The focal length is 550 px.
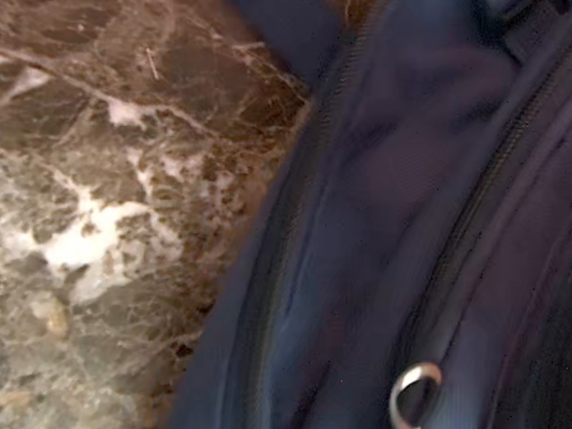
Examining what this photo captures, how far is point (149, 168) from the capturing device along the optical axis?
17.8cm

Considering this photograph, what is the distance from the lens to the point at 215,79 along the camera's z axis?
0.594ft

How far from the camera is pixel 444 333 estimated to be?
0.393 ft

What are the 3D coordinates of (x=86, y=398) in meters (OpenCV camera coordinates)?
(-0.052, 0.047, 0.178)

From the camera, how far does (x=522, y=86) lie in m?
0.14

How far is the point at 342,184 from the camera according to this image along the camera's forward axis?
16.0 cm

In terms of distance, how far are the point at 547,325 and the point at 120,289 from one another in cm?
12.0

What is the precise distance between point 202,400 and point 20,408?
5.2 centimetres

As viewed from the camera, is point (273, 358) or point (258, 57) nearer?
point (273, 358)

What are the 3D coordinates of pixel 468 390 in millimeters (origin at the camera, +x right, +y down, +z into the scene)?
(41, 37, 119)

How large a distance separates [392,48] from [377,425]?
0.10m

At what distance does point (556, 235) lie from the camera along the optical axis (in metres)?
0.12

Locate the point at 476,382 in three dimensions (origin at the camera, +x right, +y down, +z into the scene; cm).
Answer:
(4.3, 3.5, 11.9)

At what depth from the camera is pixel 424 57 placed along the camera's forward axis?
169 mm

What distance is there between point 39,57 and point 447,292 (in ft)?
0.40

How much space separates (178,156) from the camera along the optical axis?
0.18 meters

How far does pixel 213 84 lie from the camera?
0.595 ft

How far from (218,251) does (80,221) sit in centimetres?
3.8

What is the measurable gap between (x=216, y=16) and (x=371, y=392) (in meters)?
0.12

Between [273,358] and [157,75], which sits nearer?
[273,358]
